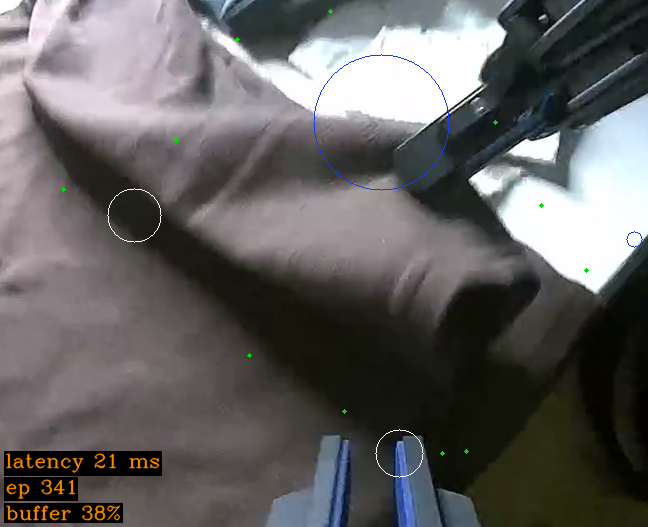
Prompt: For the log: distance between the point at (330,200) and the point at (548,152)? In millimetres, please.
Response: 134

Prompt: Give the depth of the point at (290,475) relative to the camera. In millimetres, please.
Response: 172

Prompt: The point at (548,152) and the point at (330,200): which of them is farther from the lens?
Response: point at (548,152)

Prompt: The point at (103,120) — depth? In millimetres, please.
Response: 239

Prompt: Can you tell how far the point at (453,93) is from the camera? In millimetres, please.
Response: 257

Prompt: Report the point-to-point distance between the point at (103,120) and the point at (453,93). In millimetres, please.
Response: 181

